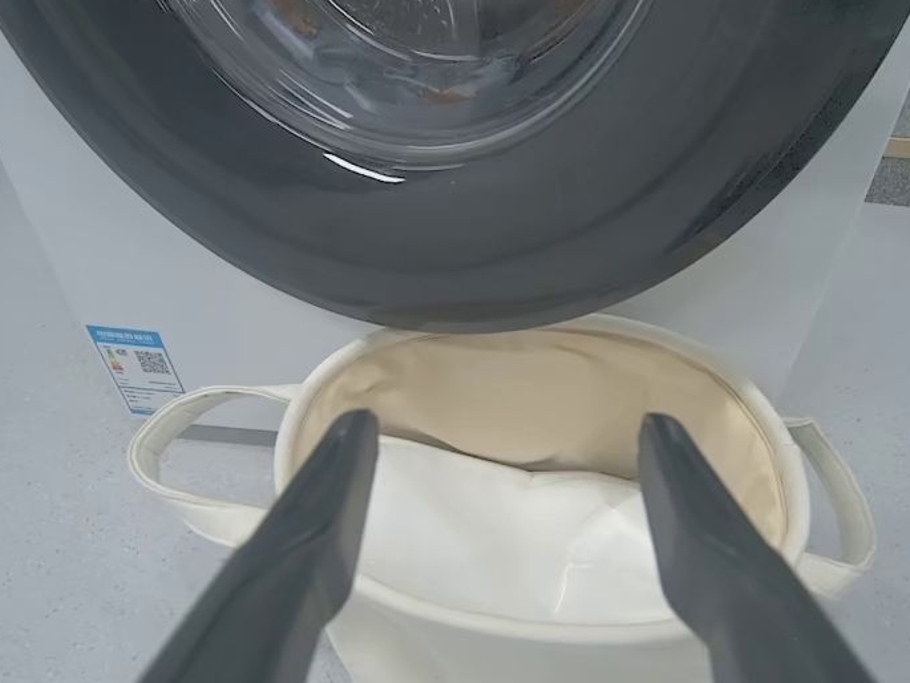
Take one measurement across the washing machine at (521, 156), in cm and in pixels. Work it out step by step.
Physical span ≈ 59.4 cm
Edge pixels: (0, 156), (880, 156)
Apparent span = 880 - 0 = 880 px
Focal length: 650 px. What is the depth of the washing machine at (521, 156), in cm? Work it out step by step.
Depth = focal length · physical span / apparent span = 650 · 59.4 / 880 = 43.9 cm
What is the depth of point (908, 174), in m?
1.061
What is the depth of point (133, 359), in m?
0.566
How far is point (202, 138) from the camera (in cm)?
40.5
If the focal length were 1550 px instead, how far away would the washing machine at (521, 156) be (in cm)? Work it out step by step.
Depth = focal length · physical span / apparent span = 1550 · 59.4 / 880 = 104.6 cm
